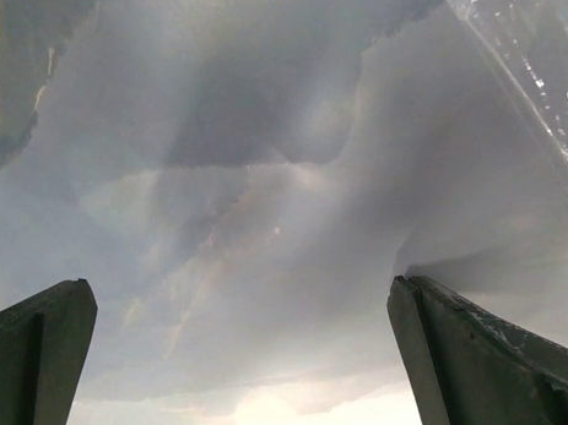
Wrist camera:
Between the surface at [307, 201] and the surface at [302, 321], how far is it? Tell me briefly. Approximately 4 cm.
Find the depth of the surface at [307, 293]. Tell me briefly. Somewhere near 17 cm.
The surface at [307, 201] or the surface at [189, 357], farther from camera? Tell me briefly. It's the surface at [189, 357].
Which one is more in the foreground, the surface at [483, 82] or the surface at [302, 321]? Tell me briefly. Pretty sure it's the surface at [483, 82].
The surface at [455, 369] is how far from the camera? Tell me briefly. Estimated at 11 cm.
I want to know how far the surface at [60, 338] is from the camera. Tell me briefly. That's 12 cm.
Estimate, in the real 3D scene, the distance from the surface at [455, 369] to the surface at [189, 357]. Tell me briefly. They're about 12 cm apart.
